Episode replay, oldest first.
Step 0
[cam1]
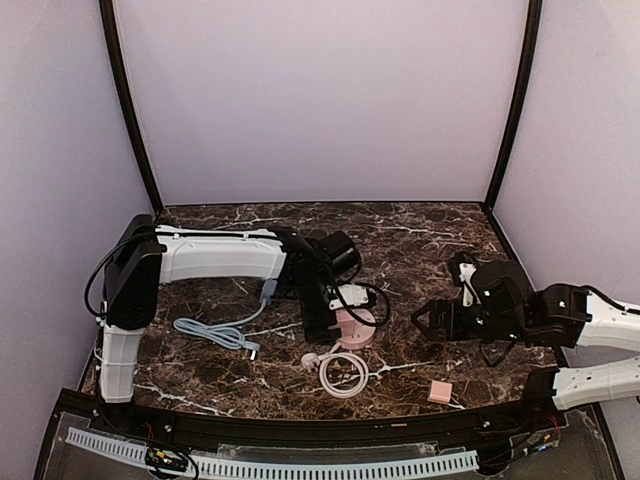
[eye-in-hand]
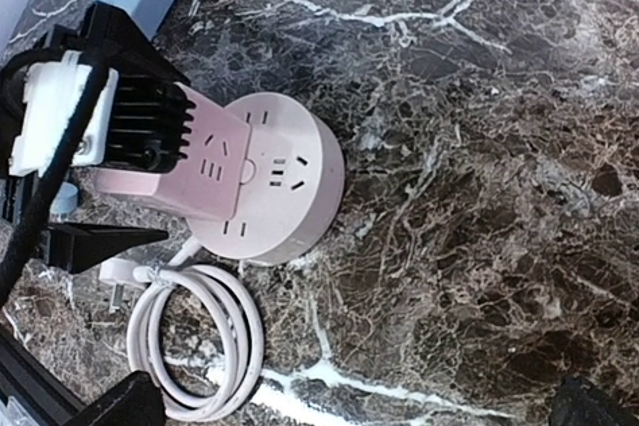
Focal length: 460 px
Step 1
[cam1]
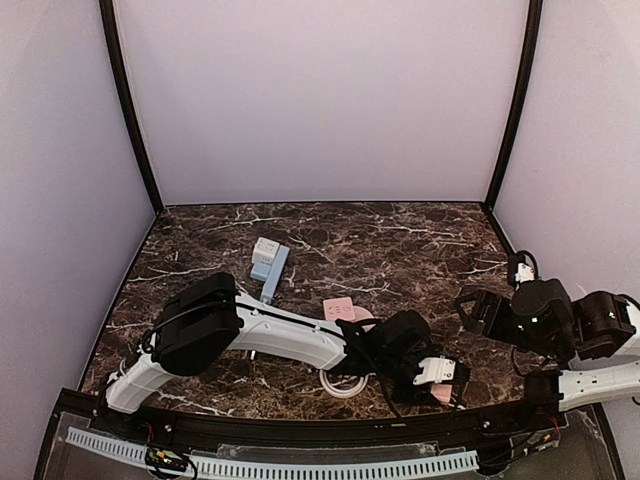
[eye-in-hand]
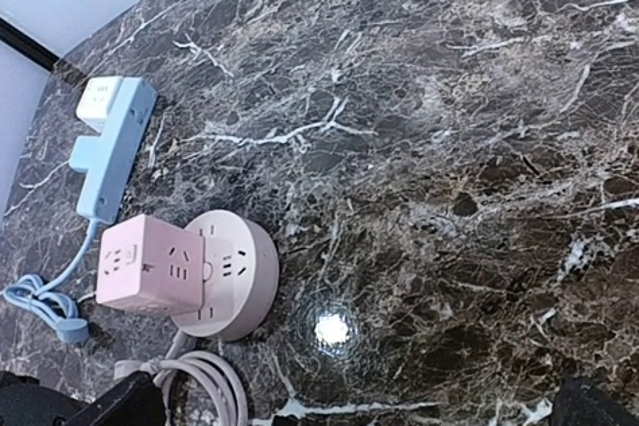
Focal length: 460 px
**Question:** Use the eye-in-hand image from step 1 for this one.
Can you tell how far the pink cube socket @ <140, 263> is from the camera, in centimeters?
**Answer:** about 28.1 centimeters

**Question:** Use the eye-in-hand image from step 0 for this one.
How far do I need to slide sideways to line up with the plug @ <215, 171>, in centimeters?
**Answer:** left: 7.6 centimeters

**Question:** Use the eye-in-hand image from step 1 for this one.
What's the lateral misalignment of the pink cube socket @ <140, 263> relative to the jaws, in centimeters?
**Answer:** left: 14.5 centimeters

